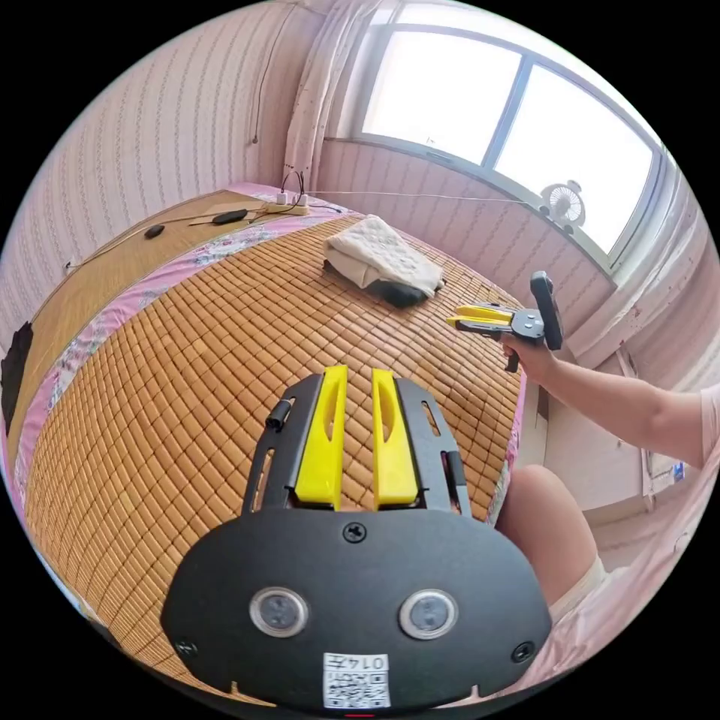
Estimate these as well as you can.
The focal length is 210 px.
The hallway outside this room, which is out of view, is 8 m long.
How far does the point at (x=224, y=313) lie from the point of view of this shot, in cm? Answer in JSON.
Answer: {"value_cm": 42.4}
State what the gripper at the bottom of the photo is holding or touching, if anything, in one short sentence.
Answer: The gripper's jaws are open and not holding anything.
How far does the bamboo mat seen at (x=188, y=390) lie from the point of view of this shot, in cm? Answer in JSON.
Answer: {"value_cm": 30.9}
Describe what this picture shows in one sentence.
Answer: A black gripper with yellow jaws faces a bed covered with a brown tiled mat, where a folded white cloth item lies, while a person on the right holds a similar gripper near a bright window.
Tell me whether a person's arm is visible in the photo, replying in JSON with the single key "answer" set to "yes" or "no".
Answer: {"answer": "yes"}
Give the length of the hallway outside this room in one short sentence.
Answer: The hallway is 8 m long.
Nearer to camera: the power strip seen at (x=291, y=203), or the dark garment seen at (x=402, y=293)? Answer in JSON.
Answer: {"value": "dark garment"}
What is the depth value of the point at (x=399, y=212), in cm? Answer in JSON.
Answer: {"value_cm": 131.0}
